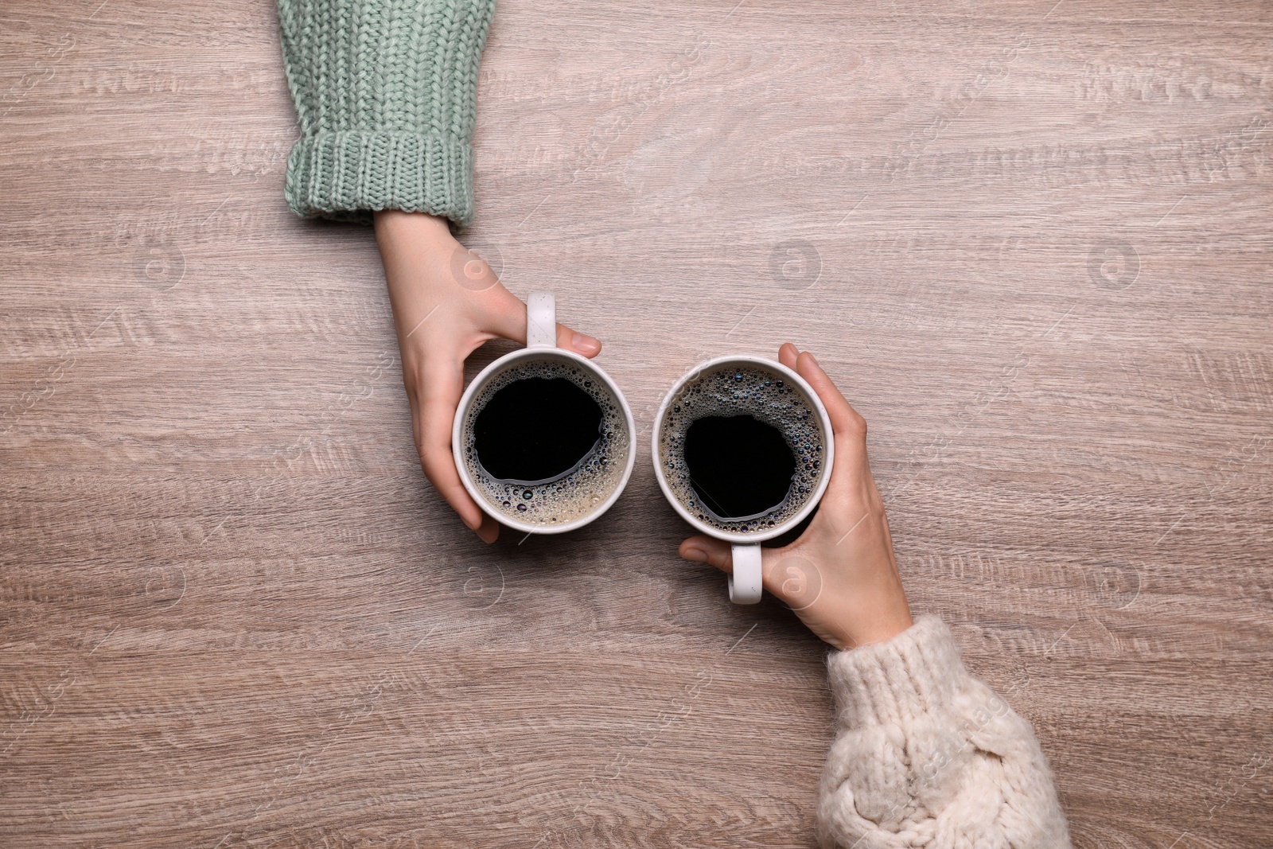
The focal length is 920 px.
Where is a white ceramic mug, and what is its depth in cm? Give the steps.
Pixel: (746, 539)
Endpoints: (744, 356), (746, 602)
Size in pixels = √((746 - 744)² + (602 - 356)²) = 246 px
True size ≈ 11.5 cm
Distance = focal length × true size / size in pixels = 920 × 11.5 / 246 = 43.0 cm
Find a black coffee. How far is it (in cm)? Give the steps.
Pixel: (741, 447)
Endpoints: (694, 377), (788, 518)
Size in pixels = √((788 - 694)² + (518 - 377)²) = 169 px
True size ≈ 8.2 cm
Distance = focal length × true size / size in pixels = 920 × 8.2 / 169 = 44.6 cm
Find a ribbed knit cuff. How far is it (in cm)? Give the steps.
Pixel: (379, 174)
Endpoints: (288, 173), (471, 176)
Size in pixels = √((471 - 288)² + (176 - 173)²) = 183 px
True size ≈ 9.3 cm
Distance = focal length × true size / size in pixels = 920 × 9.3 / 183 = 46.8 cm
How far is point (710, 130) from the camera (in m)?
0.503
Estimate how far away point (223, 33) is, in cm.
50.6
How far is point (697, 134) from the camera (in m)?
0.502
